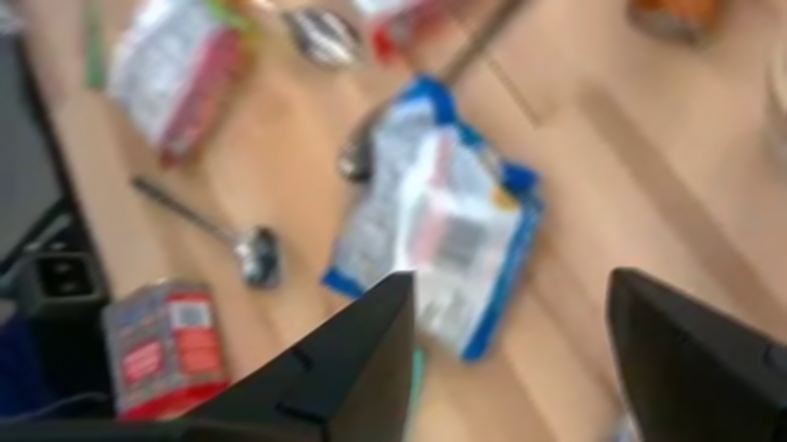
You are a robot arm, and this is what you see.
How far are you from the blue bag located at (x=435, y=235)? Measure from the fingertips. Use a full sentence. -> From the fingertips, the distance to the blue bag located at (x=435, y=235) comes to 184 millimeters.
